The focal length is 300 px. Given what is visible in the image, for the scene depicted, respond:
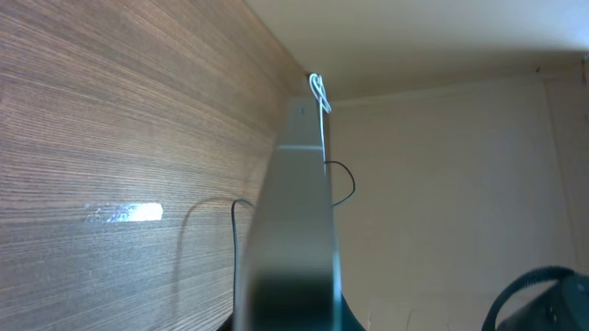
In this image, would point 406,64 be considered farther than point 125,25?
Yes

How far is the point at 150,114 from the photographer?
334mm

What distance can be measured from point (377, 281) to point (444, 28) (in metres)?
0.74

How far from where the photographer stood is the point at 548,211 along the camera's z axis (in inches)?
32.11

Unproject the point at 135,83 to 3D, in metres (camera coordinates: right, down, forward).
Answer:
(-0.171, -0.089, 0.317)

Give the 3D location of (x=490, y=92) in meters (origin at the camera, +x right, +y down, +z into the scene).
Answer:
(0.596, -0.226, 0.904)

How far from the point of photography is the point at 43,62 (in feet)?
0.78

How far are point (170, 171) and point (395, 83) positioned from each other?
80.1 cm

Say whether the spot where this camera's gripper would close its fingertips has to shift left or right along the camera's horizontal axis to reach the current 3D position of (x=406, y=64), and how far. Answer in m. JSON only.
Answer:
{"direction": "right", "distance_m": 0.312}

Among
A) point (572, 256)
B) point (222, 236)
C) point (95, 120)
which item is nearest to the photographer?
point (95, 120)

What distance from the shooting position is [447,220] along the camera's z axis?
90.2cm

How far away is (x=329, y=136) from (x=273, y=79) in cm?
44.6

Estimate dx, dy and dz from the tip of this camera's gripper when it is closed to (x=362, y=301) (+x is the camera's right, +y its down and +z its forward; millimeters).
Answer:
(217, 404, 867)

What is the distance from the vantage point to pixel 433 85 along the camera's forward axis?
38.05 inches

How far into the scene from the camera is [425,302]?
0.90 m

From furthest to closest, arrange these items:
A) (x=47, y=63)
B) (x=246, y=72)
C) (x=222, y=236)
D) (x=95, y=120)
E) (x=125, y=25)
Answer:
1. (x=246, y=72)
2. (x=222, y=236)
3. (x=125, y=25)
4. (x=95, y=120)
5. (x=47, y=63)

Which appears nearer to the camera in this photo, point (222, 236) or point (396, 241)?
point (222, 236)

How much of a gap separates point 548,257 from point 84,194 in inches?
41.60

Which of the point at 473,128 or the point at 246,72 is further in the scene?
the point at 473,128

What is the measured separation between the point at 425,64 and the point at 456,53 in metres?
0.08

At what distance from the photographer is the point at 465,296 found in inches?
33.92

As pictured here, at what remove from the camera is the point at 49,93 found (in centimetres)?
24.0

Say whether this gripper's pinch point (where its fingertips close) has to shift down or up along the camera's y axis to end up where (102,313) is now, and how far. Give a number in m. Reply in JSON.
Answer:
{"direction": "down", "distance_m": 0.099}

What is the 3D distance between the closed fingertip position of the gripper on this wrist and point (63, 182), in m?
0.24

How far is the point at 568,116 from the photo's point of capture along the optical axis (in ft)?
2.71

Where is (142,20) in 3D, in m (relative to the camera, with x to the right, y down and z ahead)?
(-0.171, -0.163, 0.331)

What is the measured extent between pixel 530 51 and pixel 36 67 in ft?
3.34
